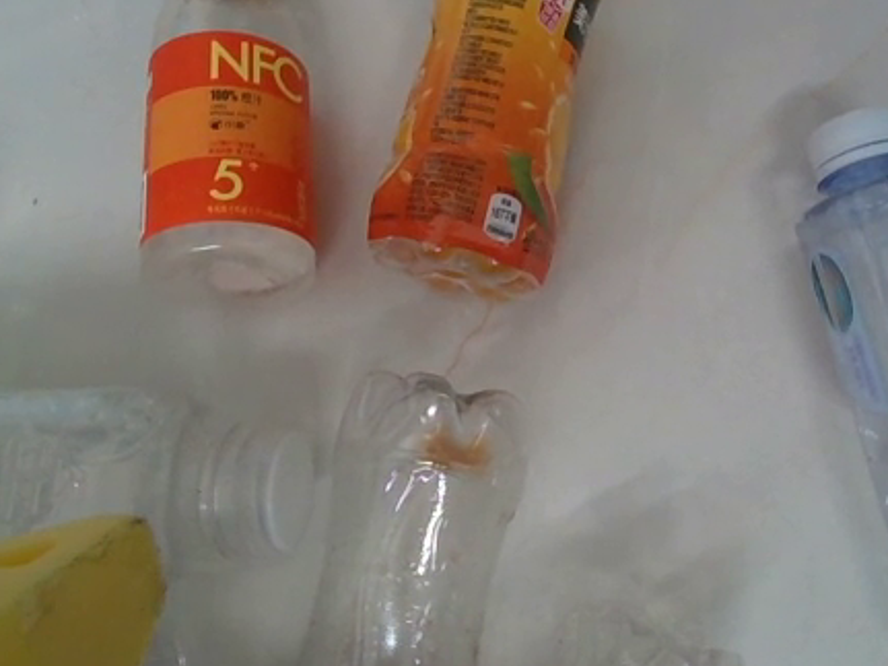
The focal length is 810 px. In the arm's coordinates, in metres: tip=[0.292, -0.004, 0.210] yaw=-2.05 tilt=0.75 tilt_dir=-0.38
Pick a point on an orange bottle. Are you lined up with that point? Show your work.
Orange bottle: at (491, 87)
Where the gripper would land, going straight down: (605, 524)
Offset right in the image: about -0.034 m
Offset up in the image: about 0.139 m
Image right, in the arm's axes = (cos(yaw), sin(yaw)) = (cos(-2.05), sin(-2.05)) = (-0.461, -0.887)
Image up, in the arm's axes = (-sin(yaw), cos(yaw)) = (0.887, -0.461)
Move = offset right * image right + offset up * image up = -0.034 * (-0.461, -0.887) + 0.139 * (0.887, -0.461) = (0.139, -0.034) m
Target = tip + move = (0.292, -0.004) + (0.139, -0.034) = (0.431, -0.038) m
Length of the move = sqrt(0.139^2 + (-0.034)^2) = 0.143 m
Lined up (within 0.02 m)? 0.143 >= 0.02, so no
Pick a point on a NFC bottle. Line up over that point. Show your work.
NFC bottle: at (229, 118)
Where the gripper would land, going straight down: (605, 524)
Offset right in the image: about -0.124 m
Offset up in the image: about 0.133 m
Image right, in the arm's axes = (cos(yaw), sin(yaw)) = (cos(-2.05), sin(-2.05)) = (-0.461, -0.887)
Image up, in the arm's axes = (-sin(yaw), cos(yaw)) = (0.887, -0.461)
Move = offset right * image right + offset up * image up = -0.124 * (-0.461, -0.887) + 0.133 * (0.887, -0.461) = (0.175, 0.049) m
Target = tip + move = (0.292, -0.004) + (0.175, 0.049) = (0.467, 0.045) m
Length of the move = sqrt(0.175^2 + 0.049^2) = 0.182 m
Lined up before moving (within 0.02 m)? 0.182 >= 0.02, so no
